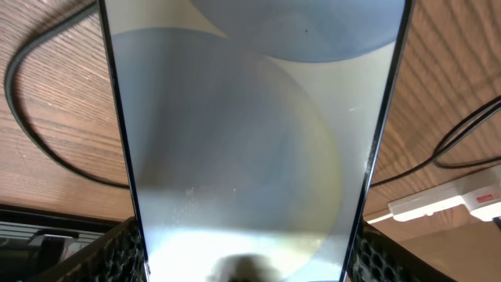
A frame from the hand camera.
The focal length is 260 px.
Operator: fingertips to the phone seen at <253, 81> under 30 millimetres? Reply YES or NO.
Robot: NO
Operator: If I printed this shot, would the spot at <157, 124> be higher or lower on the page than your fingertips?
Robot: higher
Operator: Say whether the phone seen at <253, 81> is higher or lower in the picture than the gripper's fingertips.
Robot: higher
